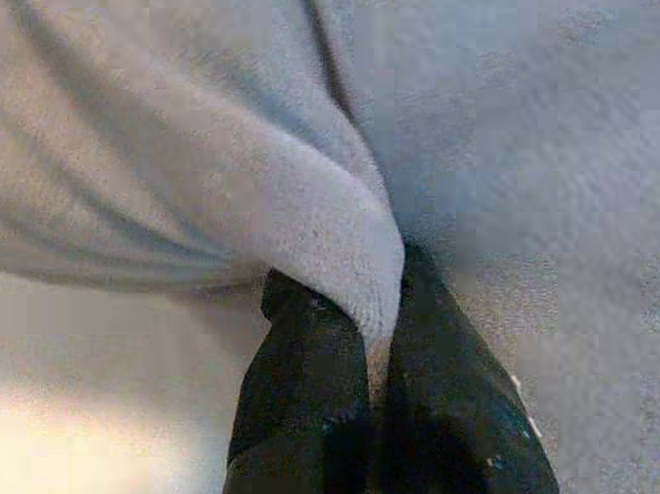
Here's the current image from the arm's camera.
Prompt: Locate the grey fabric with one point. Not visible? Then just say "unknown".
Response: (338,234)

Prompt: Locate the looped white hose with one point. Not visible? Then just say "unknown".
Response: unknown

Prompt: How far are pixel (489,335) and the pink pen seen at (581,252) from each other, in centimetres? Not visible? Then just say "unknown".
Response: unknown

